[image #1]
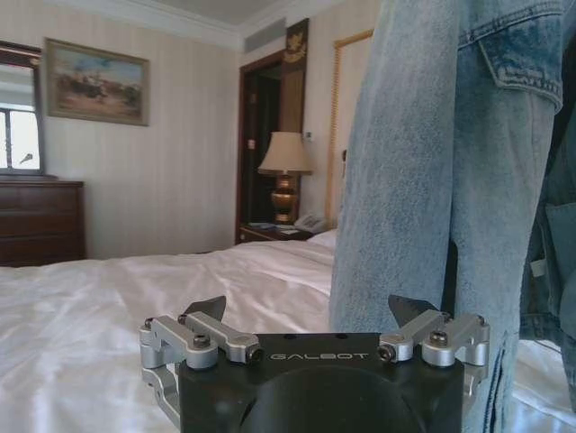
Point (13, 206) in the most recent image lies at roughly 2.50 m from the camera.
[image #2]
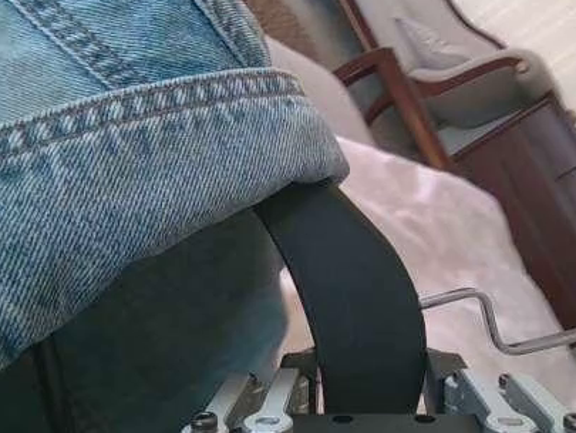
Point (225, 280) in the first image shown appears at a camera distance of 1.39 m.
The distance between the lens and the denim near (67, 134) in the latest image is 0.15 m.
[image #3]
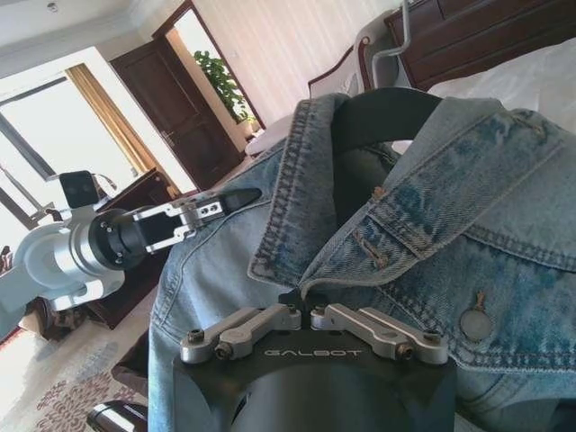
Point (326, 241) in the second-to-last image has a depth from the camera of 0.19 m.
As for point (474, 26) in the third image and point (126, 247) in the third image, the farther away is point (474, 26) in the third image.
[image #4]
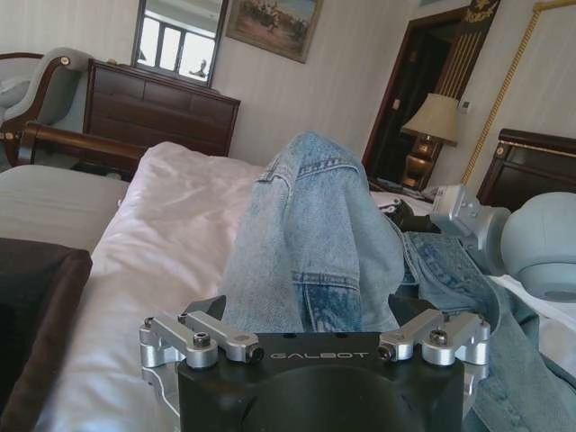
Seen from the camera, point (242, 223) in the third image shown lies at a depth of 0.29 m.
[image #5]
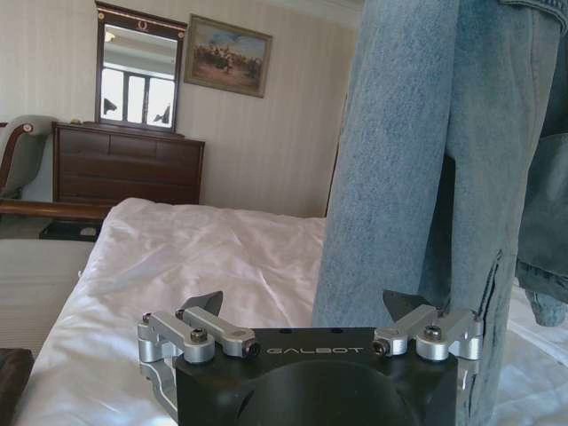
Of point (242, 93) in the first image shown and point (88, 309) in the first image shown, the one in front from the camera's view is point (88, 309) in the first image shown.
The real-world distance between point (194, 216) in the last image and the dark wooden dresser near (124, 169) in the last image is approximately 1.75 m.
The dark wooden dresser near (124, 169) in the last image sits 2.93 m from the camera.
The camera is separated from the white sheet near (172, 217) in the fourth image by 0.81 m.
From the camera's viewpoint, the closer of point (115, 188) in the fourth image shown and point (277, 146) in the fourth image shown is point (115, 188) in the fourth image shown.
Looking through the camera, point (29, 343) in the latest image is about 0.85 m away.
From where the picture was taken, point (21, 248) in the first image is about 2.55 m away.
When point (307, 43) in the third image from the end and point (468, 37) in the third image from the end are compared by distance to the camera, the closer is point (468, 37) in the third image from the end.
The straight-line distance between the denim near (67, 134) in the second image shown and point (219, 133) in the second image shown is 0.04 m.
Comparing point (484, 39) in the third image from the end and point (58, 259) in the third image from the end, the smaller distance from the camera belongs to point (58, 259) in the third image from the end.
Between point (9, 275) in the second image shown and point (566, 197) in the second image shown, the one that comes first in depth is point (9, 275) in the second image shown.
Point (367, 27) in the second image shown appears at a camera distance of 2.96 m.
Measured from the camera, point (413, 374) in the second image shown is 0.19 m away.
